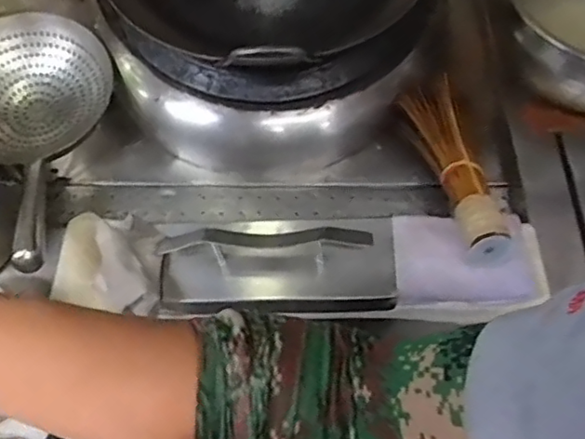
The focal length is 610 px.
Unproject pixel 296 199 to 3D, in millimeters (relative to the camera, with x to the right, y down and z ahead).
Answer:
(5, -27, 836)

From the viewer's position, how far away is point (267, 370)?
0.33m

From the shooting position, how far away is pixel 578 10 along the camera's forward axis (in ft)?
2.69

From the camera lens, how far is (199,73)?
0.81 m

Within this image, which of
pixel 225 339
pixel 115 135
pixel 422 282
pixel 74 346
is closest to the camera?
pixel 74 346

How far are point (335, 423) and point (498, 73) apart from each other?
751 millimetres

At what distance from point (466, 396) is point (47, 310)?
0.21 m

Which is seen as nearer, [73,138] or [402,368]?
[402,368]

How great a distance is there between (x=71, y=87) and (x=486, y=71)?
2.115ft

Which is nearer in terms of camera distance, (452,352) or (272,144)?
(452,352)

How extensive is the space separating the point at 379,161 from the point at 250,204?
20.0 centimetres

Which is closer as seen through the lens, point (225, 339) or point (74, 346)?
point (74, 346)

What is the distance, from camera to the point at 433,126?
2.586 ft

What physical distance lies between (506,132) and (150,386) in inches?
28.43

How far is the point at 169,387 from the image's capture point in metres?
0.31

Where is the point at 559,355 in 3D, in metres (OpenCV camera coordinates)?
(0.115, 0.059, 0.266)

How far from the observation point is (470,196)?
0.70 meters

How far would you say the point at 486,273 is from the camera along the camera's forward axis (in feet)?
2.24

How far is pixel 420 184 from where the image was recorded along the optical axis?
84.1 centimetres

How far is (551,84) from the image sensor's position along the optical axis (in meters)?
0.79

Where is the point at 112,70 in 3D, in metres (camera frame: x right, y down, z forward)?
(-0.255, -0.211, 0.866)

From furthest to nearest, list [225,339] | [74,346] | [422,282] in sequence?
[422,282] > [225,339] > [74,346]

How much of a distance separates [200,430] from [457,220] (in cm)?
48.7
